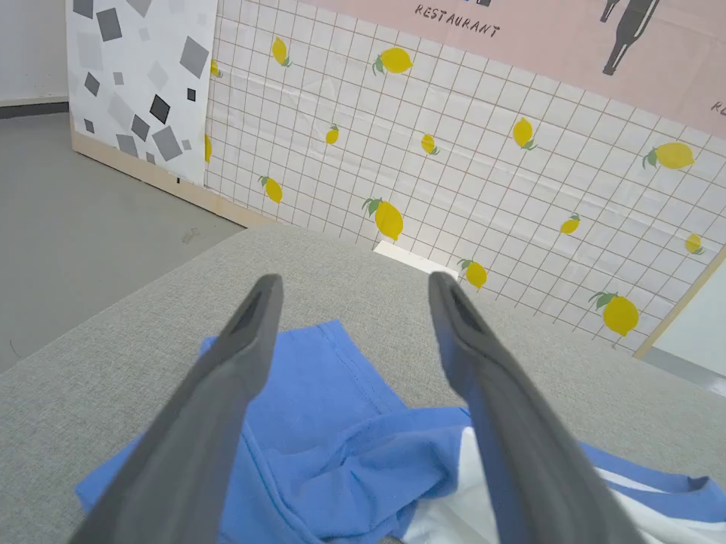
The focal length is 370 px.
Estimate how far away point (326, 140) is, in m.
0.932
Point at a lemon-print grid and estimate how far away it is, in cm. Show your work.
Location: (463, 150)
Edge pixels: (217, 78), (712, 259)
Size in pixels = sqrt((712 - 217)^2 + (259 - 78)^2) = 527 px
Real size ≈ 120.2 cm
Distance = focal length * real size / size in pixels = 370 * 120.2 / 527 = 84.4 cm
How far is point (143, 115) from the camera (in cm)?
110.5
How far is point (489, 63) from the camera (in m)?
0.744
